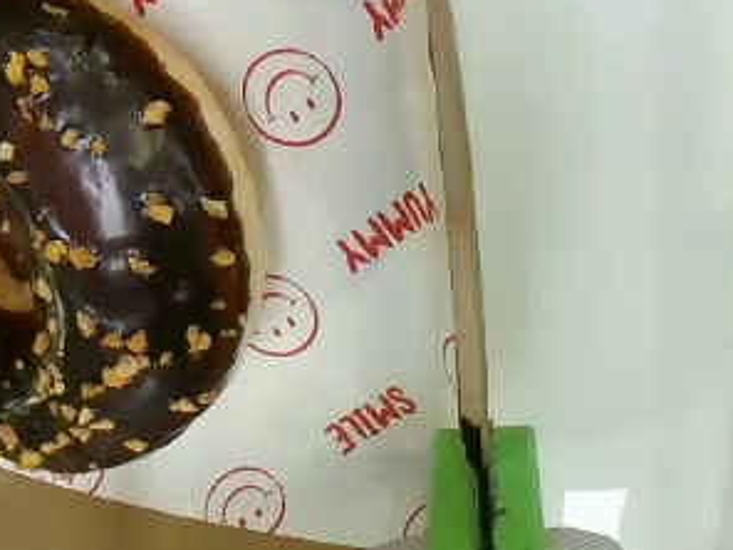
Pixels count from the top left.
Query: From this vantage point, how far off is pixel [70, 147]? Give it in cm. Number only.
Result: 12.8
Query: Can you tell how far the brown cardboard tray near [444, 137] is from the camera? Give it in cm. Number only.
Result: 14.2
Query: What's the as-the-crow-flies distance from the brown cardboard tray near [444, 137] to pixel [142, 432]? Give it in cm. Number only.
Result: 7.2
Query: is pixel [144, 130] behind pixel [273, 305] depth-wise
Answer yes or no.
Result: no
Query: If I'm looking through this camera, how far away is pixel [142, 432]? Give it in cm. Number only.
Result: 15.2
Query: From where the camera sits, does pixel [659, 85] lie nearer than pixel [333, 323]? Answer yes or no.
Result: yes
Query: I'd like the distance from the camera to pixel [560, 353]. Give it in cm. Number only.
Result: 16.4
